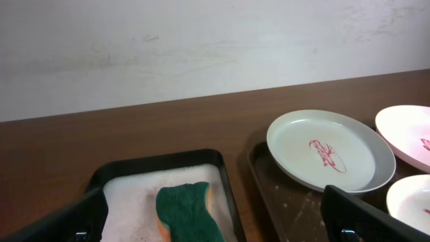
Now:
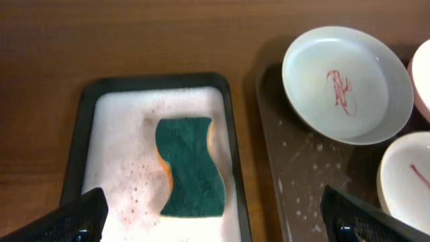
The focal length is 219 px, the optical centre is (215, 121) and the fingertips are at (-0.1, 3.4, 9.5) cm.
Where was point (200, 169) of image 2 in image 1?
[199, 229]
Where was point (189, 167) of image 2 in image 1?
[188, 228]
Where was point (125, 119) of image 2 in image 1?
[129, 197]
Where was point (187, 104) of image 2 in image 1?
[186, 179]
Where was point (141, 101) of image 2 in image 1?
[145, 181]
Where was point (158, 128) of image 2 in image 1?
[158, 195]
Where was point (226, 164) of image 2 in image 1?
[227, 227]
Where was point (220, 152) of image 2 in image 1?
[220, 216]
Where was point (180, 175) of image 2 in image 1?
[179, 234]
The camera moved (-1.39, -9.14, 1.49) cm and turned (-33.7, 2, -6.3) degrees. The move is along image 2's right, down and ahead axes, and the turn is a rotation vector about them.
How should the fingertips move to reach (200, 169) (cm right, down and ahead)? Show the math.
Same point in image 1: (199, 229)
Lens distortion: small
Corrected for the turn = (199, 229) rotated by (33.7, -2, 6.3) degrees = (189, 90)
Disparity in y = 90 − 169 = -79 px
Pixels from centre = 90 − 121 = -31 px
Depth = (focal length × move down − pixels from centre × move ahead) / disparity = (219 × (-9.14) − (-31) × 1.49) / (-79) = (-2001.66 − (-46.19)) / (-79) = -1955.47 / (-79) = 24.8 cm
Right of the camera = (x − centre x) × depth / focal length = (200 − 215) × 24.8 / 219 = -1.7 cm
Down from the camera = (y − centre y) × depth / focal length = (169 − 121) × 24.8 / 219 = 5.4 cm
From the fingertips = (right, down, depth) − fingertips = (-1.7, 5.4, 24.8) − (-0.1, 3.4, 9.5) = (-1.6, 2.0, 15.3) cm
Would the fingertips close on that exact spot? no
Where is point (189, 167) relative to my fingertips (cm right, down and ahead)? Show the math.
Same point in image 1: (188, 228)
Lens distortion: small
Corrected for the turn = (188, 228) rotated by (33.7, -2, 6.3) degrees = (179, 88)
Disparity in y = 88 − 167 = -79 px
Pixels from centre = 88 − 121 = -33 px
Depth = (focal length × move down − pixels from centre × move ahead) / disparity = (219 × (-9.14) − (-33) × 1.49) / (-79) = (-2001.66 − (-49.17)) / (-79) = -1952.49 / (-79) = 24.7 cm
Right of the camera = (x − centre x) × depth / focal length = (189 − 215) × 24.7 / 219 = -2.9 cm
Down from the camera = (y − centre y) × depth / focal length = (167 − 121) × 24.7 / 219 = 5.2 cm
From the fingertips = (right, down, depth) − fingertips = (-2.9, 5.2, 24.7) − (-0.1, 3.4, 9.5) = (-2.8, 1.8, 15.2) cm
Would the fingertips close on that exact spot? no
